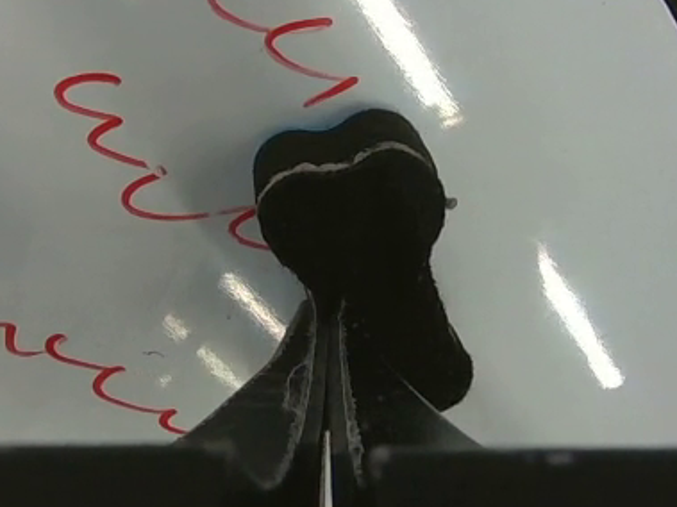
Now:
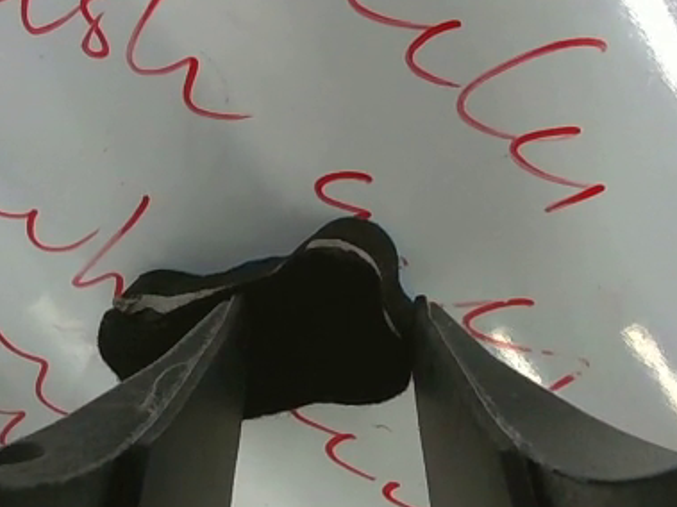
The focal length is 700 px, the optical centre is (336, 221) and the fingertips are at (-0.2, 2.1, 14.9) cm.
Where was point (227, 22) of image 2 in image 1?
out of view
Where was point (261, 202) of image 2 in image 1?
out of view
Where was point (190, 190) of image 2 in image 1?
out of view
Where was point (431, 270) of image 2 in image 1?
[193, 178]
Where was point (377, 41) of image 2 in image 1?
out of view
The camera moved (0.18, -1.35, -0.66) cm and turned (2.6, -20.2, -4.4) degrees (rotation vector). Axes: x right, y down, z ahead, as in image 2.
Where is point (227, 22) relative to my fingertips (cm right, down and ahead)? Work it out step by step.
Match in image 1: out of view, so can't triangulate
Depth: about 14.7 cm
Right of the camera = (x - centre x) * depth / focal length = (227 - 336) * 14.7 / 700 = -2.3 cm
Down from the camera = (y - centre y) * depth / focal length = (22 - 221) * 14.7 / 700 = -4.2 cm
From the fingertips = (right, down, depth) - fingertips = (-2.3, -4.2, 14.7) - (-0.2, 2.1, 14.9) = (-2.1, -6.3, -0.2) cm
Between the fingers? no
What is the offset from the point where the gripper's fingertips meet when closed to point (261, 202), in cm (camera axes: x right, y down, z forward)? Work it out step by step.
Match in image 1: out of view, so can't triangulate
Depth: about 16.2 cm
Right of the camera = (x - centre x) * depth / focal length = (261 - 336) * 16.2 / 700 = -1.7 cm
Down from the camera = (y - centre y) * depth / focal length = (202 - 221) * 16.2 / 700 = -0.4 cm
From the fingertips = (right, down, depth) - fingertips = (-1.7, -0.4, 16.2) - (-0.2, 2.1, 14.9) = (-1.5, -2.5, 1.3) cm
Between the fingers? no
